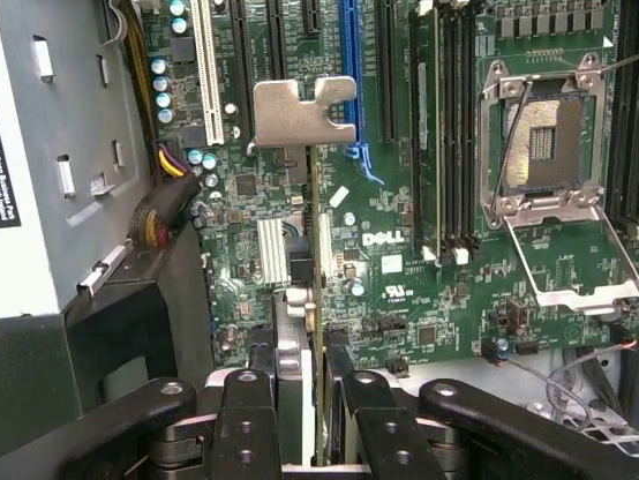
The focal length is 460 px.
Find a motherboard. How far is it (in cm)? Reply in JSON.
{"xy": [427, 79], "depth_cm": 24.5}
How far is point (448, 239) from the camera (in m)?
0.284
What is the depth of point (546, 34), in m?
0.259
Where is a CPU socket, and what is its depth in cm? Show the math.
Location: (542, 121)
Edges: (531, 74), (571, 308)
Size in pixels = √((571 − 531)² + (308 − 74)²) = 237 px
Actual size ≈ 13.5 cm
Distance from the camera = focal length × actual size ÷ size in pixels = 460 × 13.5 ÷ 237 = 26.2 cm
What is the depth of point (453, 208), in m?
0.281
